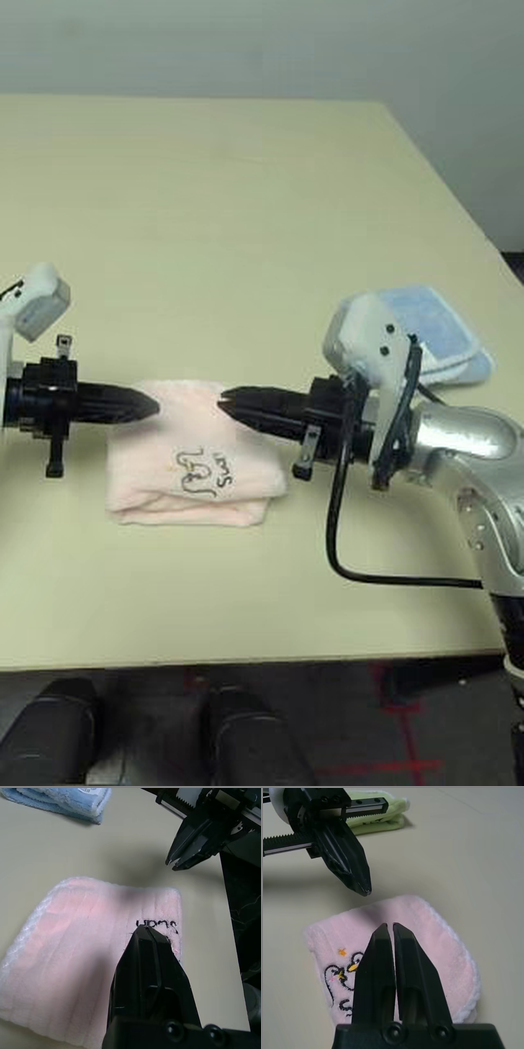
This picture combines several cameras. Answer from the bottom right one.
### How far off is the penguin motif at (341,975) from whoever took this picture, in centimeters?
Approximately 23.2 centimeters.

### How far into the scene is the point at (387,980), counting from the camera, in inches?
Maybe 3.3 inches.

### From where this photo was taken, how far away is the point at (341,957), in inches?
I'd estimate 9.7 inches.

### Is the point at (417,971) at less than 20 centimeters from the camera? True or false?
true

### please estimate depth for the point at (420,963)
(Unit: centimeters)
9.4 centimeters, roughly.

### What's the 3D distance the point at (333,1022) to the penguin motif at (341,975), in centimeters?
Approximately 4.8 centimeters.

